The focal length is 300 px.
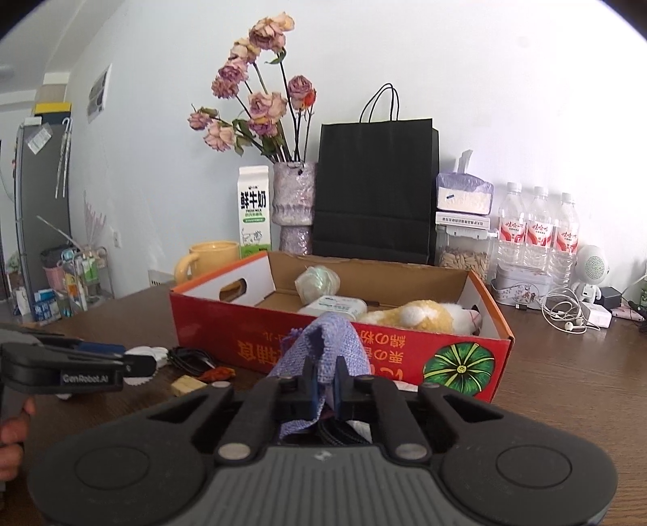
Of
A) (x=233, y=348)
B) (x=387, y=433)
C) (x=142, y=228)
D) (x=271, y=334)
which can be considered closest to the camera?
(x=387, y=433)

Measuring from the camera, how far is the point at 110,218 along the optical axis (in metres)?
1.391

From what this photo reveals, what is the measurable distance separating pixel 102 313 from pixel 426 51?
852 mm

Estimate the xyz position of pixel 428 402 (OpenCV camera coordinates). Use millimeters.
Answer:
(30, 32, 79)

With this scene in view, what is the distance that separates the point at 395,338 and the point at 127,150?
1.591m

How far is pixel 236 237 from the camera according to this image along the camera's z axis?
3.026 ft

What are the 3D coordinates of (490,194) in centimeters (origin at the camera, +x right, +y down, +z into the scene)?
(28.8, -16.9, 44.4)

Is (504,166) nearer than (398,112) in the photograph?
Yes

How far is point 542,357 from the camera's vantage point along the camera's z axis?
0.965ft

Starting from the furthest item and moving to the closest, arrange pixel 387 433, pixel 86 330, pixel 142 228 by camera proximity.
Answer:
pixel 142 228 > pixel 86 330 > pixel 387 433

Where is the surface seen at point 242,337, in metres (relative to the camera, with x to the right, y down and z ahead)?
(-0.075, 0.042, 0.269)

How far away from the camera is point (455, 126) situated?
1.756 ft

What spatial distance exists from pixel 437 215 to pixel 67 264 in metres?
1.984

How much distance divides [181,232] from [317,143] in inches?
25.99

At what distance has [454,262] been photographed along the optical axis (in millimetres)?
514

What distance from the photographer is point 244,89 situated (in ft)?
2.427

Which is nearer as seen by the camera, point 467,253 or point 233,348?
point 233,348

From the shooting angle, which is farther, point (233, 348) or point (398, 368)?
point (233, 348)

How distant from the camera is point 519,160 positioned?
19.28 inches

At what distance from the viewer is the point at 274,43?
395 mm

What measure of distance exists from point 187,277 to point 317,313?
26.6 centimetres

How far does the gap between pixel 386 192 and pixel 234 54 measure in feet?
1.505

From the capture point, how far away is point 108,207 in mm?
1376
